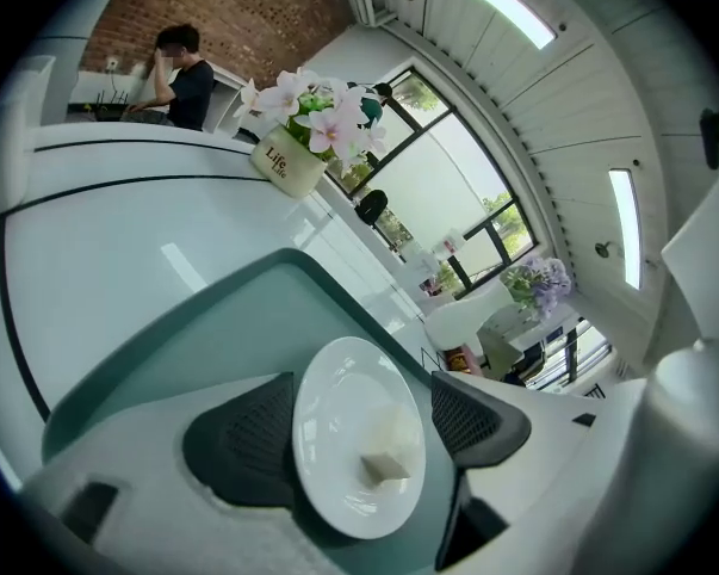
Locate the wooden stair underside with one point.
I don't see any wooden stair underside in this image.
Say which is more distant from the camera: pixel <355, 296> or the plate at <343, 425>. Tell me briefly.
Pixel <355, 296>.
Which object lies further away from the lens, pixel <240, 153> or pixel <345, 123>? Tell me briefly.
Pixel <240, 153> is more distant.
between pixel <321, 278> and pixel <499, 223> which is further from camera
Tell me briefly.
Pixel <499, 223>, I'd say.
